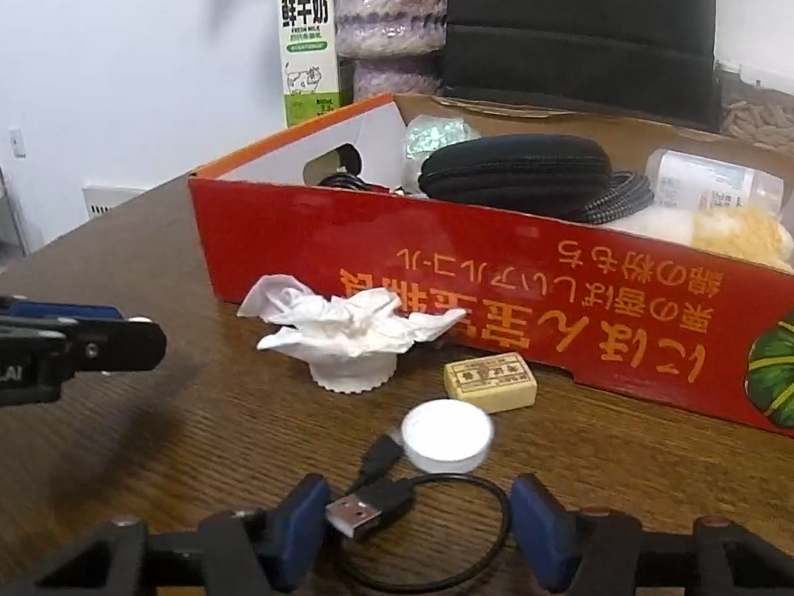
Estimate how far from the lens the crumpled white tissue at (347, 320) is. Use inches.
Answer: 8.0 in
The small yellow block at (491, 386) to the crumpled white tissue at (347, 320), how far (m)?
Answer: 0.059 m
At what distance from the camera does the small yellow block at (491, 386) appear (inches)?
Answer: 8.1 in
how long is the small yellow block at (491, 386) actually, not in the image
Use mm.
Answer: 34 mm
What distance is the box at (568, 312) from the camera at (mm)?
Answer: 200 mm
